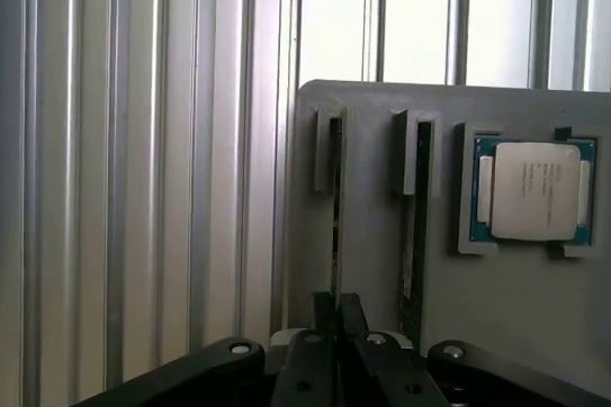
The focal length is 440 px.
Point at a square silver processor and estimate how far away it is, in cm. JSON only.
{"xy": [536, 186], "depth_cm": 18.8}
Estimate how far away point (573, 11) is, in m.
0.209
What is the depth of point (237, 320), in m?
0.212
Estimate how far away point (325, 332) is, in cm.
11.9
